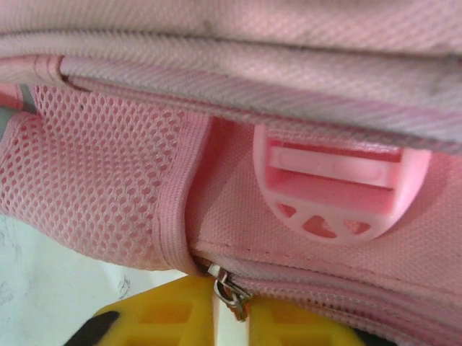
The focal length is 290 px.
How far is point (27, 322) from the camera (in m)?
0.206
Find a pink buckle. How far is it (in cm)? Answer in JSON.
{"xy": [336, 194], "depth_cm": 5.8}
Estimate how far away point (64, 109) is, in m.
0.094
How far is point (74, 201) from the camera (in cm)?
8.5
